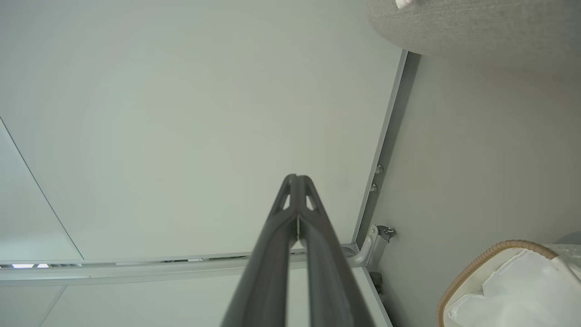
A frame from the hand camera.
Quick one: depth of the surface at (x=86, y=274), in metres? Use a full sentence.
The surface at (x=86, y=274) is at a depth of 0.81 m.
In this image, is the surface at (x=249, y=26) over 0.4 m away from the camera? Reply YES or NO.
YES
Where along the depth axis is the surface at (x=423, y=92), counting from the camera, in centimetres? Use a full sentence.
From the viewpoint of this photo, the surface at (x=423, y=92) is 71 cm away.
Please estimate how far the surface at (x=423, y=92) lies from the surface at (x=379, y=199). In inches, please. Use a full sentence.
A string stretched from the surface at (x=423, y=92) to the surface at (x=379, y=199) would measure 19 in.
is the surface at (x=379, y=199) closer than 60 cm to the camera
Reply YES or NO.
NO
